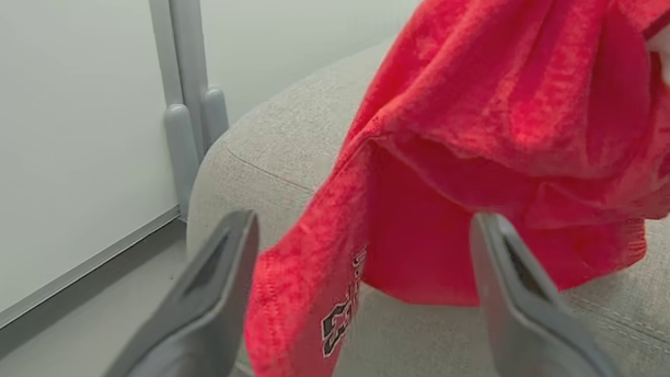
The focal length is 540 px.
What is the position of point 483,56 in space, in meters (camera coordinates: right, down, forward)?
(0.057, -0.051, 0.204)

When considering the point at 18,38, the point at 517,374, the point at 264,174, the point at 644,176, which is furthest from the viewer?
the point at 18,38

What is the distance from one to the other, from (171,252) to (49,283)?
0.194 metres

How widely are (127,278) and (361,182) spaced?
65.0 centimetres

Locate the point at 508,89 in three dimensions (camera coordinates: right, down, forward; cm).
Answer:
(6.8, -3.9, 20.5)

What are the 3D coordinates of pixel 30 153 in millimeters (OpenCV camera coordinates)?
(-338, -39, 596)

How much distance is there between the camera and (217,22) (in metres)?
0.762

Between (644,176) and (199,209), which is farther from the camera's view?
(199,209)

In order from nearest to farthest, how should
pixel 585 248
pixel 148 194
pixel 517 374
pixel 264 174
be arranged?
pixel 517 374, pixel 585 248, pixel 264 174, pixel 148 194

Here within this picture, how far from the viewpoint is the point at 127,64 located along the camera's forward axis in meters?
0.664

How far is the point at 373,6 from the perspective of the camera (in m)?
1.088

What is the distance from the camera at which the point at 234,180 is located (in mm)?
459

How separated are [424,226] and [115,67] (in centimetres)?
52.4

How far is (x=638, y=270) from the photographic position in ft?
1.074

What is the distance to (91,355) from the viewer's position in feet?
2.183

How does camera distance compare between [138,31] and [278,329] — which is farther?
[138,31]

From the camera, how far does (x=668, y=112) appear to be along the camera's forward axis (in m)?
0.203

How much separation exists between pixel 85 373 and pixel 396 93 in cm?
59.4

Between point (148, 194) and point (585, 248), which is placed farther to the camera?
point (148, 194)

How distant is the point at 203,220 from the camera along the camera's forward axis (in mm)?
486

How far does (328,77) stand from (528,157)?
367 millimetres

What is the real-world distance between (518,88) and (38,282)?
0.649 m

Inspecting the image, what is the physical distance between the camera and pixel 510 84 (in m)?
0.205
